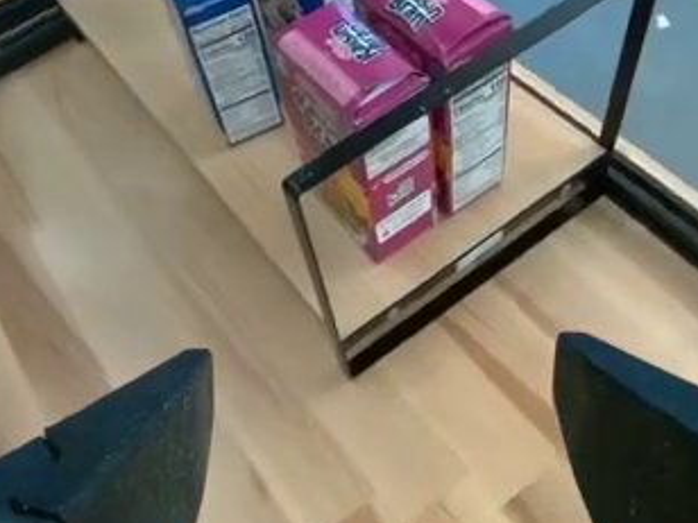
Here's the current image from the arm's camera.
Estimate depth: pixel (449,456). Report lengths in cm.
40.0 cm

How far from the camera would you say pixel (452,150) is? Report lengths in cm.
37.4 cm

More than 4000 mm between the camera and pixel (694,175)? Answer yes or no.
No

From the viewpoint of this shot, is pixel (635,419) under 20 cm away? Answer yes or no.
Yes

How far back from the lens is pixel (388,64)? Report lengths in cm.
32.2 cm

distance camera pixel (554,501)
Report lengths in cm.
38.3 cm

